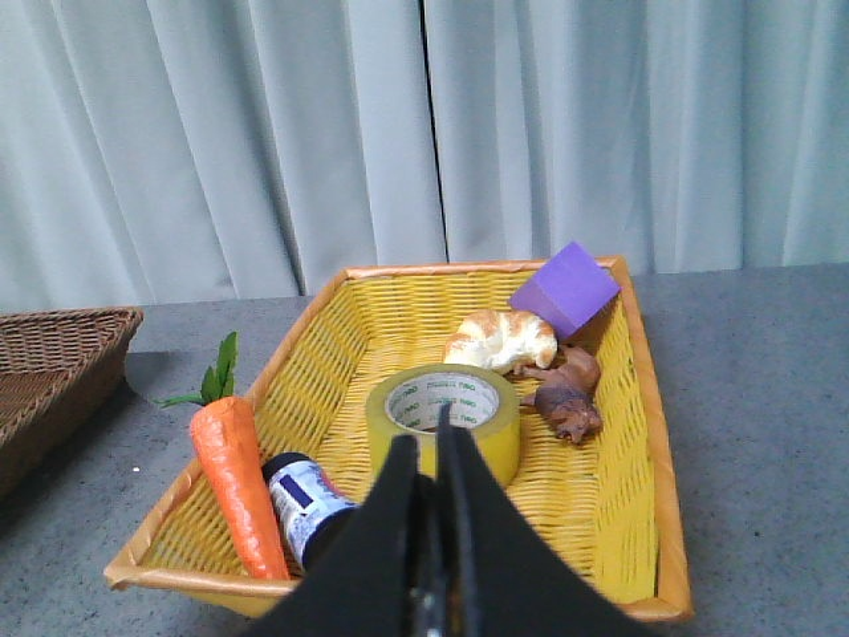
Compared with the jaws, the carrot is off to the left.
In the photo, the tape is found to the left of the gripper.
Before approaching the yellow basket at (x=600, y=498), the arm must first move 110 mm right and 193 mm down.
